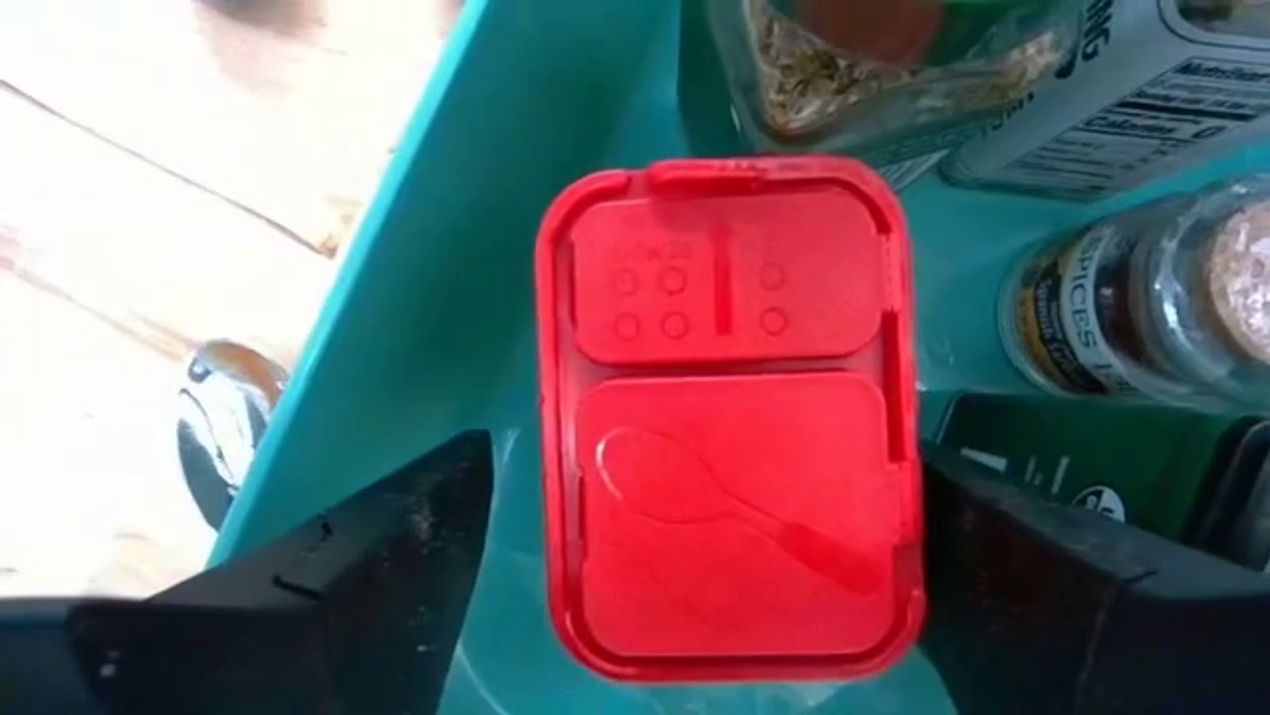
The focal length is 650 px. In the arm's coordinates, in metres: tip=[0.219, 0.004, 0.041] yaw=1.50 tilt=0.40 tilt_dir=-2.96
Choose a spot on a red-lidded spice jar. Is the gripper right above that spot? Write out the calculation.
Red-lidded spice jar: at (725, 414)
Where the gripper would land: (695, 461)
Offset right in the picture ≈ 0.004 m
Offset up in the picture ≈ 0.010 m
Picture right, in the arm's axes = (cos(yaw), sin(yaw)) = (cos(1.50), sin(1.50)) = (0.071, 0.997)
Picture up, in the arm's axes = (-sin(yaw), cos(yaw)) = (-0.997, 0.071)
Move = offset right × picture right + offset up × picture up = 0.004 × (0.071, 0.997) + 0.010 × (-0.997, 0.071) = (-0.010, 0.005) m
Goal = tip + move = (0.219, 0.004) + (-0.010, 0.005) = (0.209, 0.009) m
Distance to move = √((-0.010)² + 0.005²) = 0.011 m
Lined up (within 0.02 m)? 0.011 < 0.02, so yes
